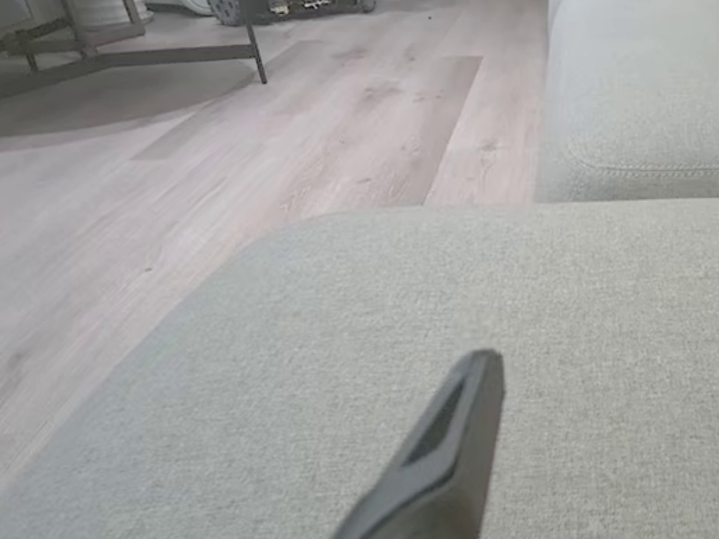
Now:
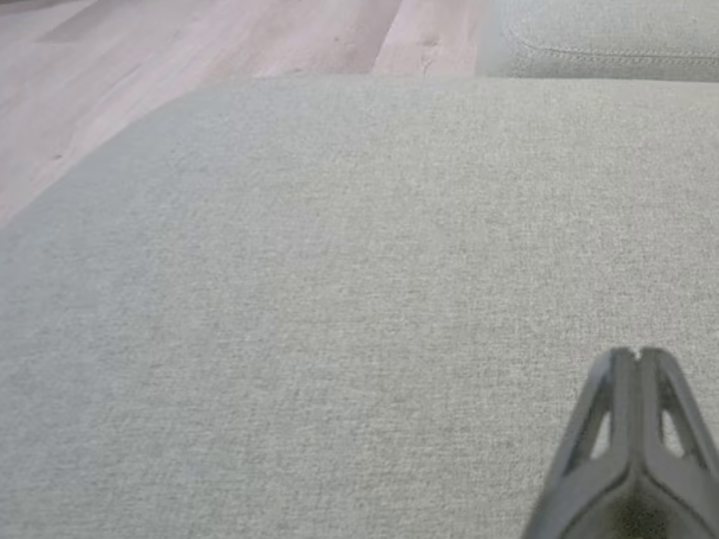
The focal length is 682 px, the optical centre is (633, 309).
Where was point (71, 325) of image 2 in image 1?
[182, 477]
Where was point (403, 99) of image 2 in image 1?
[475, 234]
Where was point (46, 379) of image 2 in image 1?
[160, 534]
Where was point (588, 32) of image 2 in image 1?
[643, 150]
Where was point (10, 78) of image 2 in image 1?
[107, 195]
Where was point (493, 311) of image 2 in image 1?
[571, 458]
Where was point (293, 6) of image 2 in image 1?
[362, 117]
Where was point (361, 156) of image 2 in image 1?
[440, 296]
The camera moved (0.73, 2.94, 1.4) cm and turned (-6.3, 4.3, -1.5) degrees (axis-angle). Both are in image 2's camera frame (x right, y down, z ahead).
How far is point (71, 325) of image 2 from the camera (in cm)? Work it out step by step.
Match in image 1: (182, 477)
Lens distortion: too large to triangulate
Estimated depth ≈ 26.4 cm
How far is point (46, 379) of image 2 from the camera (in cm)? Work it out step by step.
Match in image 1: (160, 534)
Lens distortion: too large to triangulate
Estimated depth ≈ 24.2 cm
